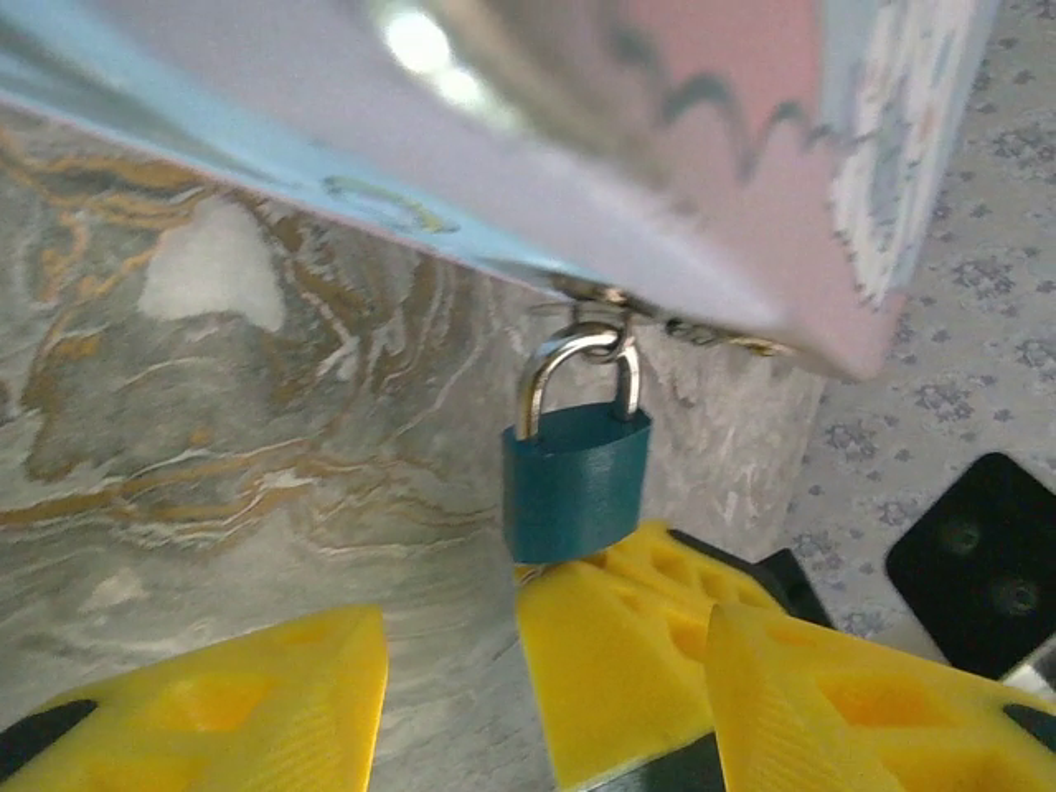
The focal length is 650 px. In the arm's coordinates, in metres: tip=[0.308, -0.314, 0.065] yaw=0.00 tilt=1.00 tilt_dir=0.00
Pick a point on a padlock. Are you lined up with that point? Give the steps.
Padlock: pixel (573, 461)
Going straight down, the gripper lands at: (313, 525)
Offset right in the picture ≈ 0.017 m
Offset up in the picture ≈ 0.019 m
Picture right, in the arm's axes = (cos(yaw), sin(yaw)) = (cos(0.00), sin(0.00)) = (1.000, 0.000)
Picture up, in the arm's axes = (-sin(yaw), cos(yaw)) = (0.000, 1.000)
Move = offset right × picture right + offset up × picture up = 0.017 × (1.000, 0.000) + 0.019 × (0.000, 1.000) = (0.017, 0.019) m
Target = tip + move = (0.308, -0.314) + (0.017, 0.019) = (0.325, -0.295) m
Length of the move = √(0.017² + 0.019²) = 0.025 m
Lined up (within 0.02 m)? 0.025 ≥ 0.02, so no
